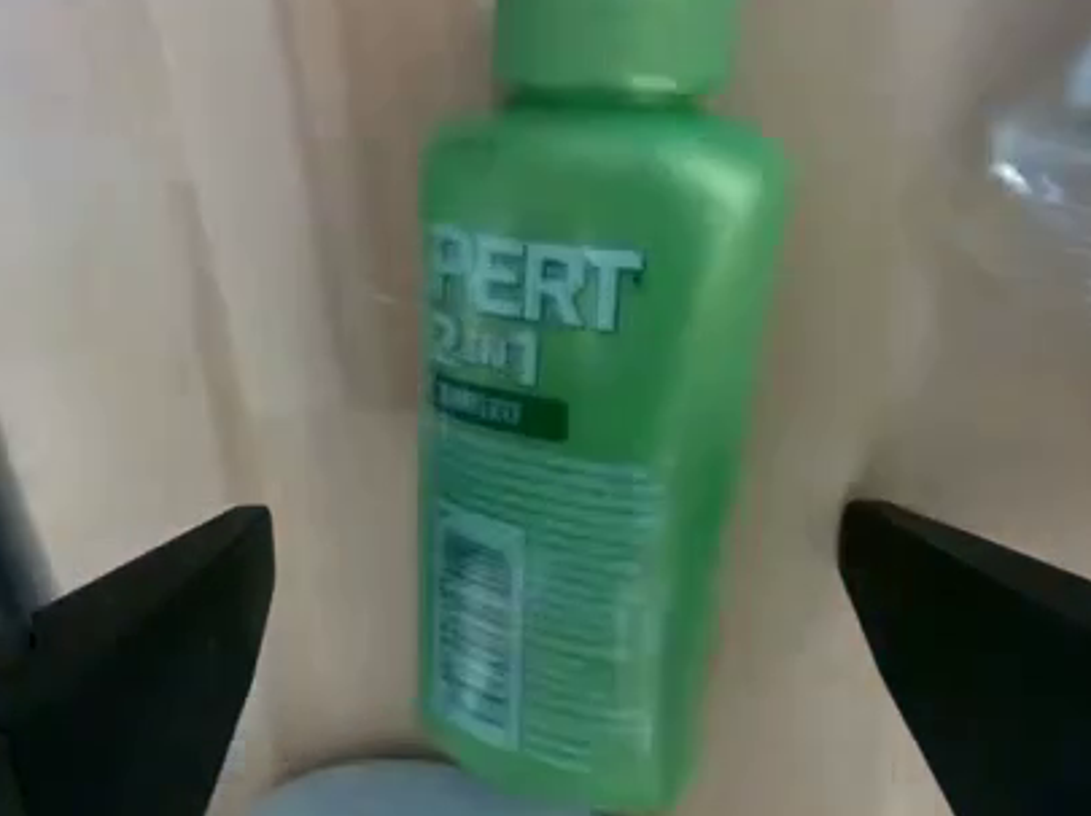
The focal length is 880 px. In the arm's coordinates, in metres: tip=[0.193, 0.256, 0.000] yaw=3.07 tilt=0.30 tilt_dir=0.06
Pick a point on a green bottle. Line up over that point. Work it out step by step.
Green bottle: at (569, 434)
Going straight down, the gripper lands at: (599, 514)
Offset right in the picture: about 0.001 m
Offset up in the picture: about 0.023 m
Picture right, in the arm's axes = (cos(yaw), sin(yaw)) = (cos(3.07), sin(3.07)) = (-0.997, 0.072)
Picture up, in the arm's axes = (-sin(yaw), cos(yaw)) = (-0.072, -0.997)
Move = offset right * picture right + offset up * picture up = 0.001 * (-0.997, 0.072) + 0.023 * (-0.072, -0.997) = (-0.003, -0.023) m
New position = tip + move = (0.193, 0.256) + (-0.003, -0.023) = (0.190, 0.233) m
Distance to move = sqrt((-0.003)^2 + (-0.023)^2) = 0.023 m
Lined up already (within 0.02 m)? 0.023 >= 0.02, so no
